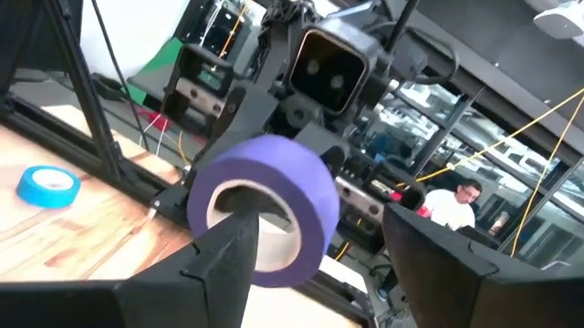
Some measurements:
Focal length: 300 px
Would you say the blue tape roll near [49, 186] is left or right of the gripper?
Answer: left
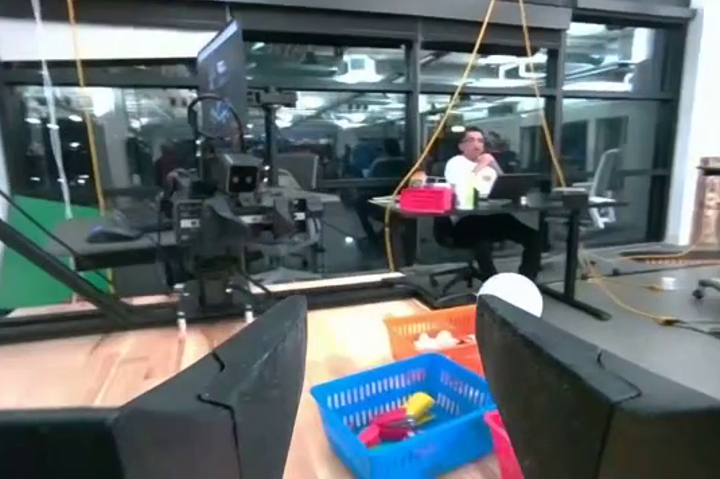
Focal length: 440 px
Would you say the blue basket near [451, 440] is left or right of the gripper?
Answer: right
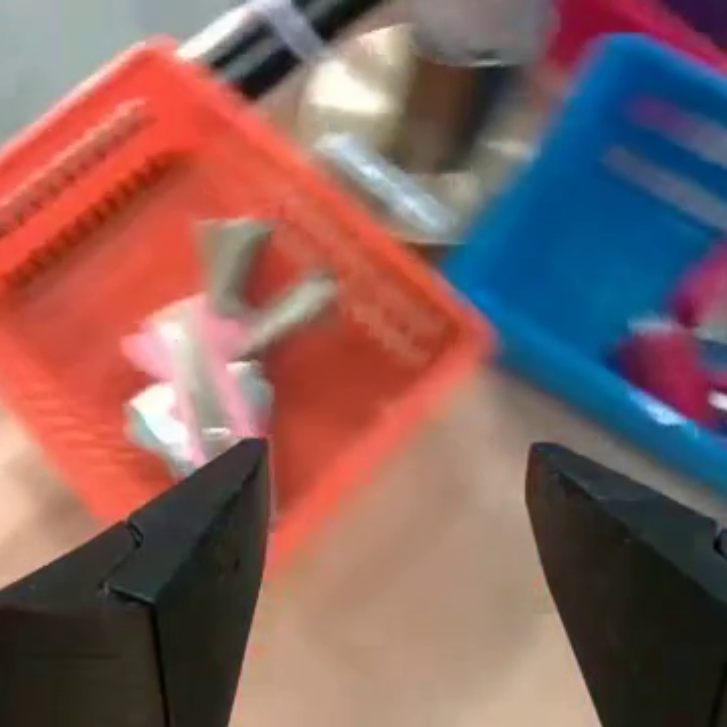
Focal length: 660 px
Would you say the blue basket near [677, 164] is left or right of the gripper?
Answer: right
